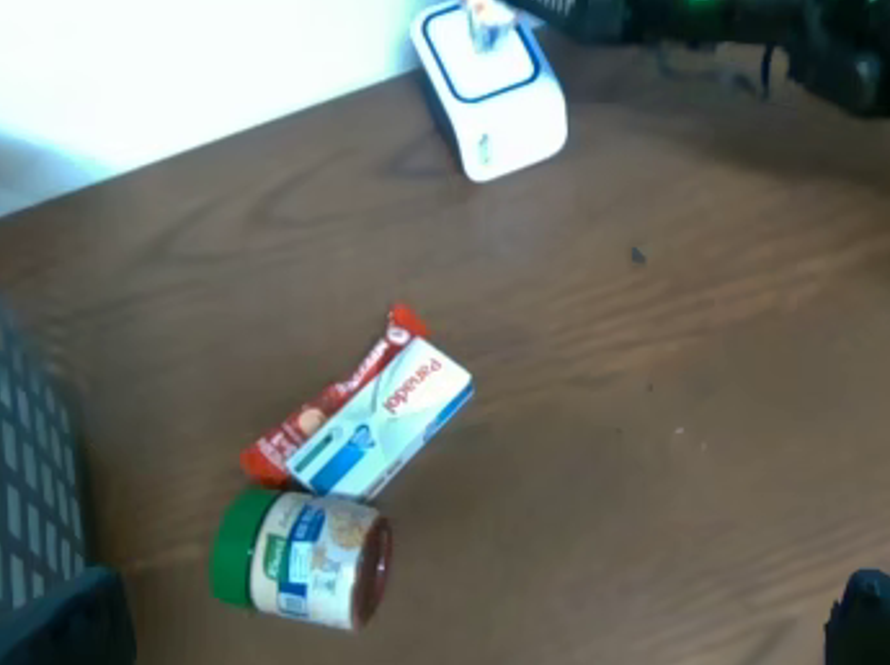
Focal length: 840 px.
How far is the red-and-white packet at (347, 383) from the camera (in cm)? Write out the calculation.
Physical size ≈ 15.5 cm
Opposite edges: (252, 479), (416, 315)
Size in the image = sqrt((416 - 252)^2 + (479 - 315)^2) = 232 px
Depth = focal length * physical size / size in the image = 840 * 15.5 / 232 = 56.1 cm
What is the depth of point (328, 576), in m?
0.440
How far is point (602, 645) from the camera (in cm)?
47.2
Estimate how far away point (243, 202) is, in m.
0.678
